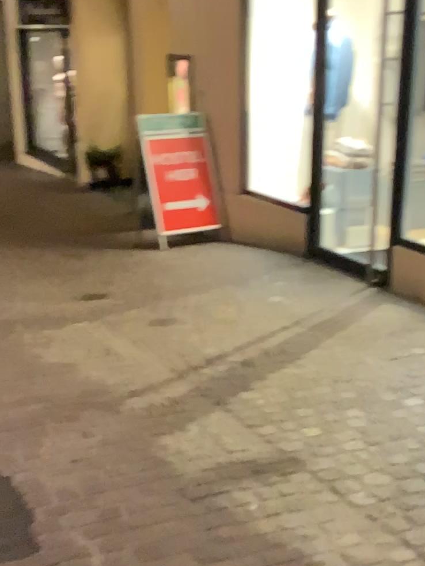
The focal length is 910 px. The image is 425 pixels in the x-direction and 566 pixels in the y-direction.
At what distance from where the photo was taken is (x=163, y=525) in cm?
290

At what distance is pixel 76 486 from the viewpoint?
3.22m

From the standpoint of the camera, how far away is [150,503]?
10.0ft

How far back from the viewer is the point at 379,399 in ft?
13.2

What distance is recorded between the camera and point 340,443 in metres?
3.54

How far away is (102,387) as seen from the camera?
430 cm
